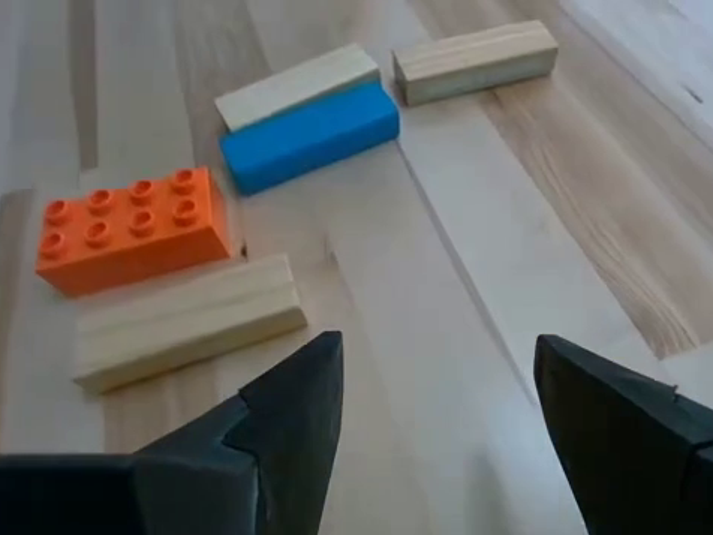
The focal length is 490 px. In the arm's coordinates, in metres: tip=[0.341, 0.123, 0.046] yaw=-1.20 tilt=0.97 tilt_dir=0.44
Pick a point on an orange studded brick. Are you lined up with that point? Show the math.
Orange studded brick: at (134, 230)
Spot straight below the gripper: (449, 423)
Error right in the picture ≈ -0.107 m
Error up in the picture ≈ 0.063 m
Picture right, in the arm's axes = (cos(yaw), sin(yaw)) = (cos(-1.20), sin(-1.20)) = (0.362, -0.932)
Picture up, in the arm's axes = (-sin(yaw), cos(yaw)) = (0.932, 0.362)
Move = error right × picture right + error up × picture up = -0.107 × (0.362, -0.932) + 0.063 × (0.932, 0.362) = (0.020, 0.123) m
New position = tip + move = (0.341, 0.123) + (0.020, 0.123) = (0.361, 0.246) m
Distance to move = √(0.020² + 0.123²) = 0.125 m
Lined up (within 0.02 m)? 0.125 ≥ 0.02, so no
